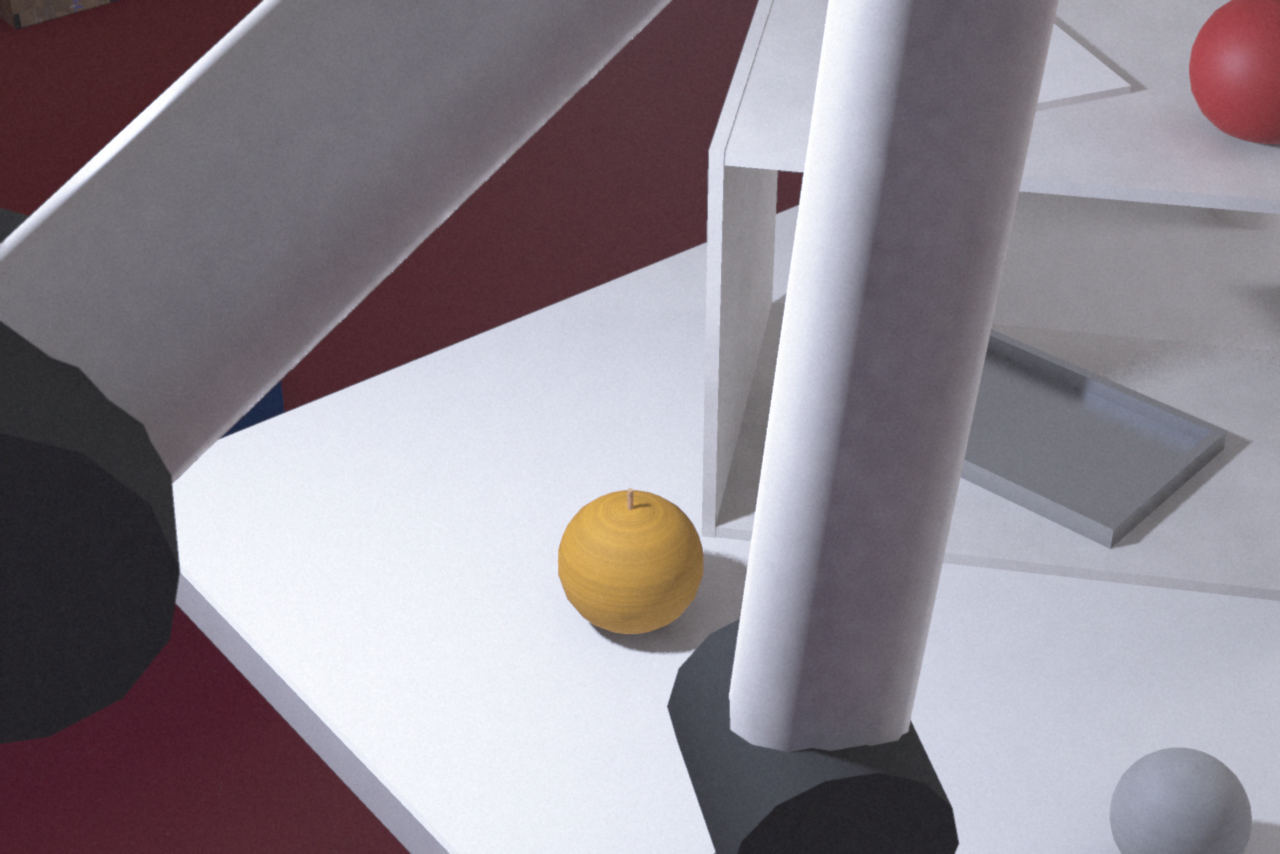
The depth of the ball at column 1180, row 806 is 84.5cm.
Along the camera's viewing axis, the point at column 1090, row 372 is 114.1cm out.
In the depth comparison of the point at column 1037, row 459 and the point at column 1034, row 91, the closer one is the point at column 1034, row 91.
By my estimate, the tray at column 1078, row 443 is 110.5cm from the camera.
The depth of the point at column 93, row 63 is 354.7cm.
Between the point at column 918, row 367 and the point at column 13, row 798, the one that lies farther from the camera is the point at column 13, row 798.
